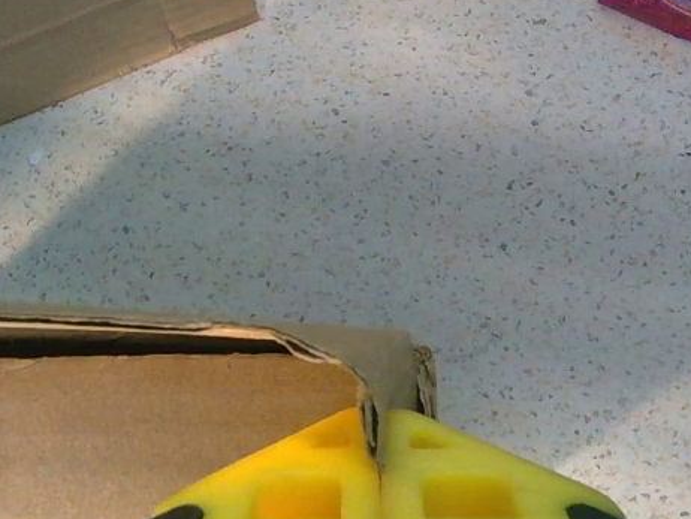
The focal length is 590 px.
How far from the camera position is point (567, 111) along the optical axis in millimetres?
287

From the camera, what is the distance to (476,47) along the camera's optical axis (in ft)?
0.996

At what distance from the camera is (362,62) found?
311 millimetres

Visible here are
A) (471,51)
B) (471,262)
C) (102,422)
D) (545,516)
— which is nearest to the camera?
(545,516)

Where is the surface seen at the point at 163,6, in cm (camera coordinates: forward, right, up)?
(33.1, -10.4, 14.5)

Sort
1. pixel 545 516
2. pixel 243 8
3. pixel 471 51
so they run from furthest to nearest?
1. pixel 243 8
2. pixel 471 51
3. pixel 545 516

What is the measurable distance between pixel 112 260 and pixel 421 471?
0.858 feet

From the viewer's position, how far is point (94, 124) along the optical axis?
12.74 inches

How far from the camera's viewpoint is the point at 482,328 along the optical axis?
0.266 meters

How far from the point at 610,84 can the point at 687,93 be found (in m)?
0.037

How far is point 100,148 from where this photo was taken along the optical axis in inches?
12.55

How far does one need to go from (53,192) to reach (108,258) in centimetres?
5.2

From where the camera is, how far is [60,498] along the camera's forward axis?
0.642ft

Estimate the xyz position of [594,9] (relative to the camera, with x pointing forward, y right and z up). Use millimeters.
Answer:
(299, 134, 134)

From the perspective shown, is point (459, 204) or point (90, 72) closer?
point (459, 204)

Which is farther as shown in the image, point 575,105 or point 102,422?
point 575,105

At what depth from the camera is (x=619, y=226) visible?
0.880 ft

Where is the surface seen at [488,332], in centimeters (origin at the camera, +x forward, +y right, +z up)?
(26.5, 6.5, -3.3)

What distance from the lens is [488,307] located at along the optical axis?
26.8cm

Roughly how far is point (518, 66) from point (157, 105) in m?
0.195

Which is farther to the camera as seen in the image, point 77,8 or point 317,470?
point 77,8

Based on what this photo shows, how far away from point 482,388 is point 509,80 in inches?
6.16

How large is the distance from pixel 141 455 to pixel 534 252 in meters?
0.185
